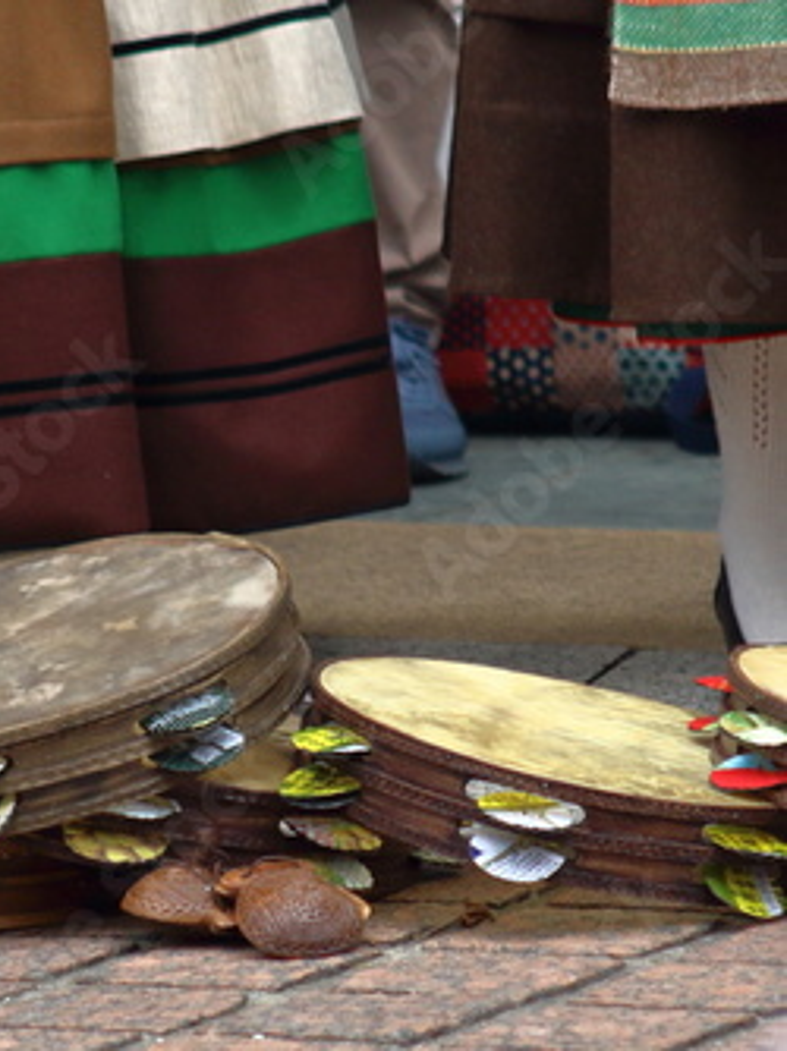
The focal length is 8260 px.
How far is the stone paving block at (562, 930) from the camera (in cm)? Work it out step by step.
Opposite edges: (441, 942), (716, 917)
Physical size ~ 14.0 cm
Size in pixels = sqrt((716 - 441)**2 + (942 - 917)**2) = 276 px
Depth = focal length * physical size / size in pixels = 8260 * 14.0 / 276 = 419.0 cm
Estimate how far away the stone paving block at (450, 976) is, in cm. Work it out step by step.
Opposite edges: (322, 983), (613, 962)
Physical size ~ 14.5 cm
Size in pixels = sqrt((613 - 322)**2 + (983 - 962)**2) = 292 px
Depth = focal length * physical size / size in pixels = 8260 * 14.5 / 292 = 410.2 cm
